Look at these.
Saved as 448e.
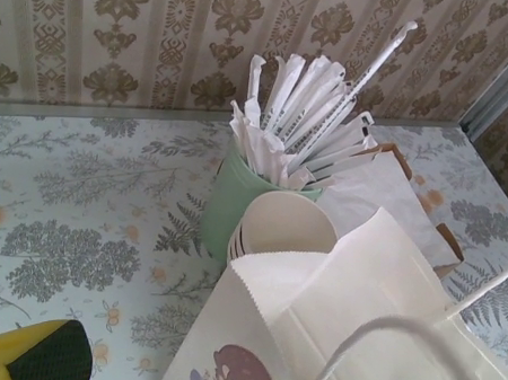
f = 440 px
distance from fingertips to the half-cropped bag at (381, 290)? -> Around 16.6 cm.
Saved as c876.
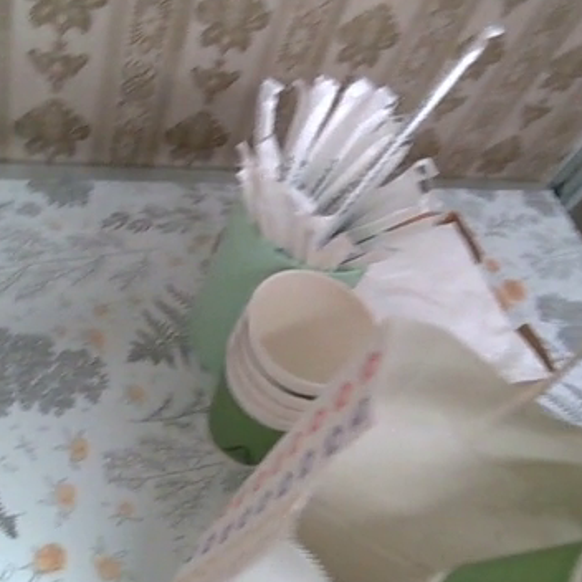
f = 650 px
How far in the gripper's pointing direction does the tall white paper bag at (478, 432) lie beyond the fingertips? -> Around 18.5 cm.
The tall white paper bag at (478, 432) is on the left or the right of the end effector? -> Right.
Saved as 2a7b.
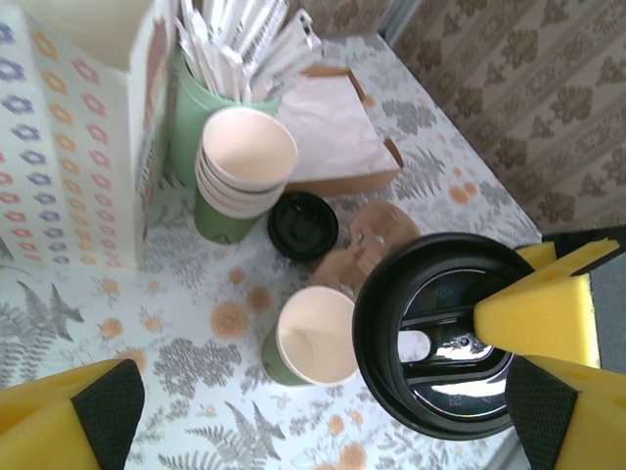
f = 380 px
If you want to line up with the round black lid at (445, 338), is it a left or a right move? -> Right.
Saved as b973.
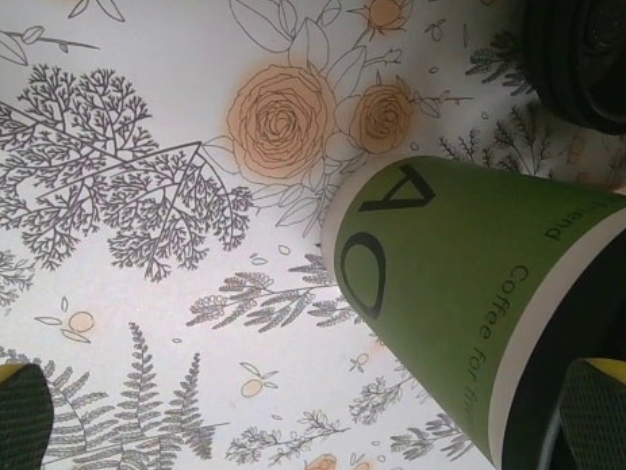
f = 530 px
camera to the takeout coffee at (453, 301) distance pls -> Around 12.9 cm.
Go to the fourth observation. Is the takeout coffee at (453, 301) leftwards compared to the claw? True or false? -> False.
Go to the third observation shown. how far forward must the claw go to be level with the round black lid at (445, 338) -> Around 5.2 cm.
